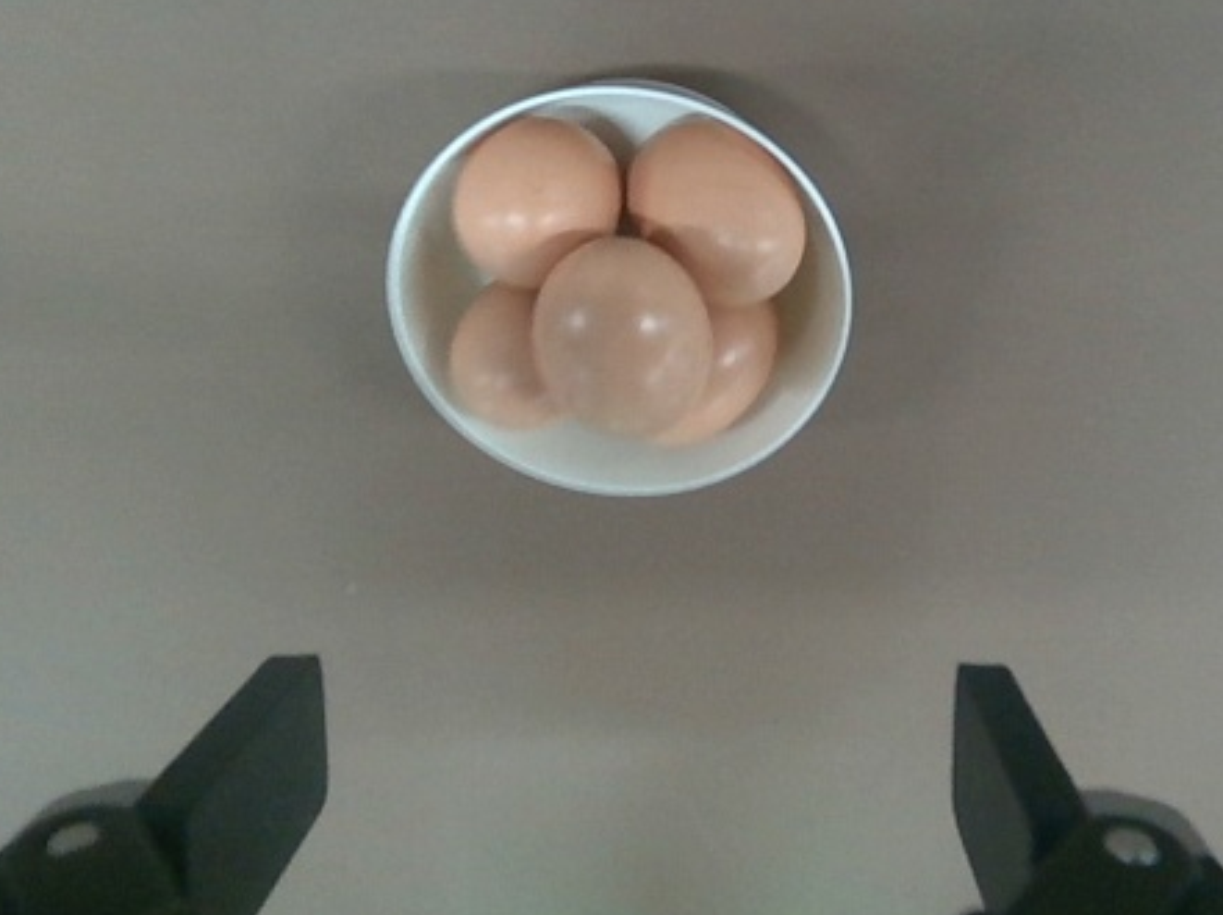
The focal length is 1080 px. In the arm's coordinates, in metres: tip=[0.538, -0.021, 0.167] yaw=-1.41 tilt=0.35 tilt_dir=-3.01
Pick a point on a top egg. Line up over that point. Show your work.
Top egg: pixel (622, 334)
Going straight down, the gripper lands at: (674, 354)
Gap right in the picture ≈ -0.012 m
Gap up in the picture ≈ 0.006 m
Picture right, in the arm's axes = (cos(yaw), sin(yaw)) = (cos(-1.41), sin(-1.41)) = (0.160, -0.987)
Picture up, in the arm's axes = (-sin(yaw), cos(yaw)) = (0.987, 0.160)
Move = gap right × picture right + gap up × picture up = -0.012 × (0.160, -0.987) + 0.006 × (0.987, 0.160) = (0.004, 0.013) m
Target = tip + move = (0.538, -0.021) + (0.004, 0.013) = (0.542, -0.008) m
Length of the move = √(0.004² + 0.013²) = 0.014 m
Lined up before the move (within 0.02 m)? 0.014 < 0.02, so yes
